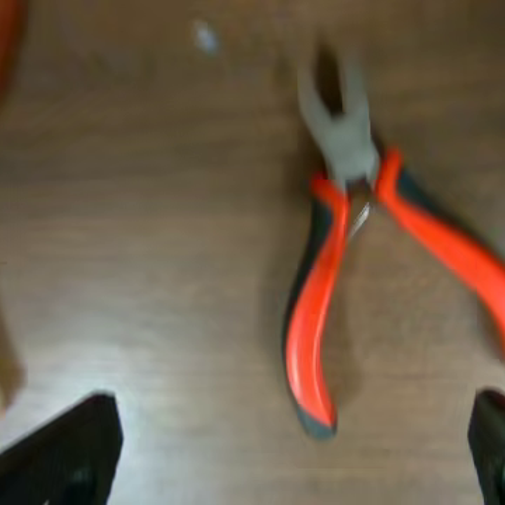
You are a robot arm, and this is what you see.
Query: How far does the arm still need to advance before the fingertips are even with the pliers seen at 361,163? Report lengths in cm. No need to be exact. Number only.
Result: 5
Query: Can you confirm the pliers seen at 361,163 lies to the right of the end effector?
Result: yep
